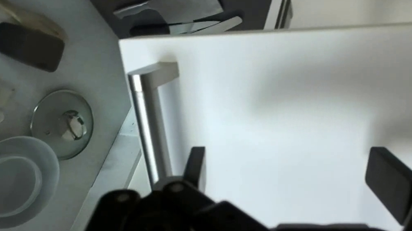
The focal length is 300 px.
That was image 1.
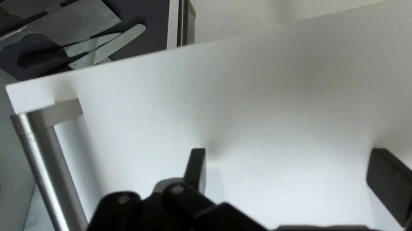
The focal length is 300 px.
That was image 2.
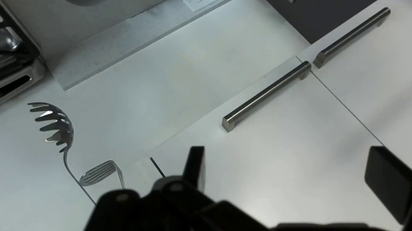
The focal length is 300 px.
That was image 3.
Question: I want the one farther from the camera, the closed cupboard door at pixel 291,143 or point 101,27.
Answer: point 101,27

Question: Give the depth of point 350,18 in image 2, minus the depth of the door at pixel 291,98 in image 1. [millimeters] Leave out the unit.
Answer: -39

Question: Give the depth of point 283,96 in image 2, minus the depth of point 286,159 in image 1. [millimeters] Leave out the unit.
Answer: -35

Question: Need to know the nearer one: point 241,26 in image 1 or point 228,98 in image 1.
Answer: point 228,98 in image 1

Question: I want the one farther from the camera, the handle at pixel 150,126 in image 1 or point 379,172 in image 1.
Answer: handle at pixel 150,126 in image 1

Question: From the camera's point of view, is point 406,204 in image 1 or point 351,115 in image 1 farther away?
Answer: point 351,115 in image 1

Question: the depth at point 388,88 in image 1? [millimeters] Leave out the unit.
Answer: 164

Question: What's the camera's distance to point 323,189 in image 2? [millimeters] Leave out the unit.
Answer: 165

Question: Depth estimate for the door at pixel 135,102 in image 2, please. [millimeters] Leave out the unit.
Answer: 177

